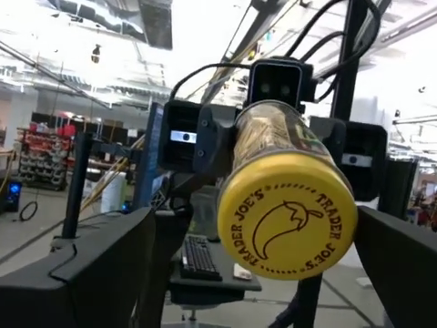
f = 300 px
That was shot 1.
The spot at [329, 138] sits 218 mm from the camera.
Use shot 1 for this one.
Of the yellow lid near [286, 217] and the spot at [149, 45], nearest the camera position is the yellow lid near [286, 217].
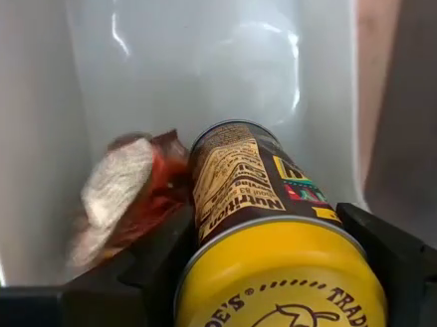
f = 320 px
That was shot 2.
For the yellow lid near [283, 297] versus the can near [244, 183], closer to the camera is the yellow lid.
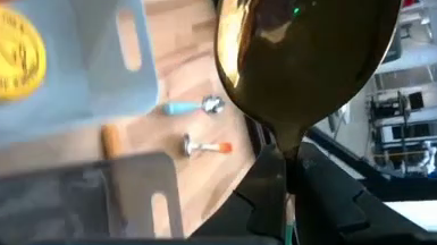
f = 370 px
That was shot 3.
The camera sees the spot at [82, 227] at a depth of 354 mm.
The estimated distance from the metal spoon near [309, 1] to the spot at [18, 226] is 297 mm.
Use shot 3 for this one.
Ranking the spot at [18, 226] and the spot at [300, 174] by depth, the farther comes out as the spot at [18, 226].
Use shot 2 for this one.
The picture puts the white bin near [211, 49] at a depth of 176 mm.
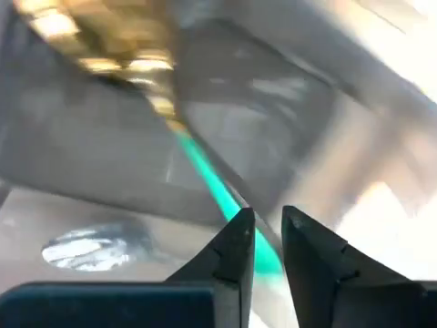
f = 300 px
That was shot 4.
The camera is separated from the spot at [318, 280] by 66 mm.
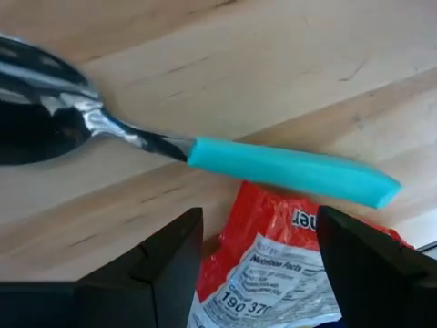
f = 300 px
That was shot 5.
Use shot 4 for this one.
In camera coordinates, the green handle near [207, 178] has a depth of 184 mm.
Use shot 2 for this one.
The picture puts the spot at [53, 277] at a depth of 122 mm.
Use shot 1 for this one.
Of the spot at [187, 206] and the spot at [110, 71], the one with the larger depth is the spot at [110, 71].
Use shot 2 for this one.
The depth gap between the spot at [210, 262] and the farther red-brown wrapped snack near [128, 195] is 44 mm.
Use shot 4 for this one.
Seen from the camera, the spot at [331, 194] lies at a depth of 225 mm.
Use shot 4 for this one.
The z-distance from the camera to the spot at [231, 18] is 141 mm.
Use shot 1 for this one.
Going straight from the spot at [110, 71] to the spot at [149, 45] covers 1187 mm.
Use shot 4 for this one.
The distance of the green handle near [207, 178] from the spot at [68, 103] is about 84 mm.
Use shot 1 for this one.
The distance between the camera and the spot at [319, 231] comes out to 98 mm.
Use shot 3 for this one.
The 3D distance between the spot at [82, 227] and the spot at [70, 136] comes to 84 mm.
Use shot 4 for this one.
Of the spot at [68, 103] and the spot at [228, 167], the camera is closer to the spot at [68, 103].
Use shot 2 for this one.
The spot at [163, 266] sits 71 mm from the camera.
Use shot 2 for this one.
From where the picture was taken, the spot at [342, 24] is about 169 mm away.
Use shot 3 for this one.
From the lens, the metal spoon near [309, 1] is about 92 mm away.
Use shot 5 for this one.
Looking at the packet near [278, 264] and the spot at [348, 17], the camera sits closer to the spot at [348, 17].
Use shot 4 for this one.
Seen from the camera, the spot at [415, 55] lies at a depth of 180 mm.
